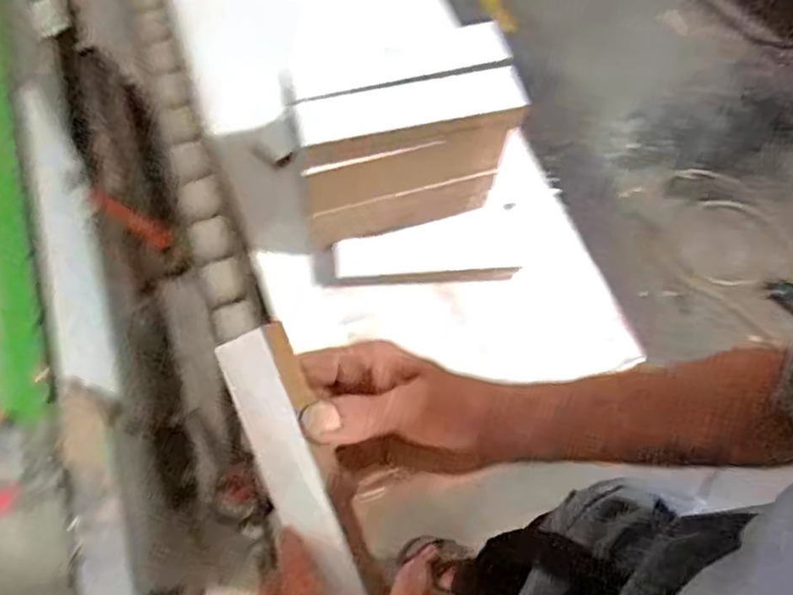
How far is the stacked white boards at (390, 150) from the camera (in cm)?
60.1
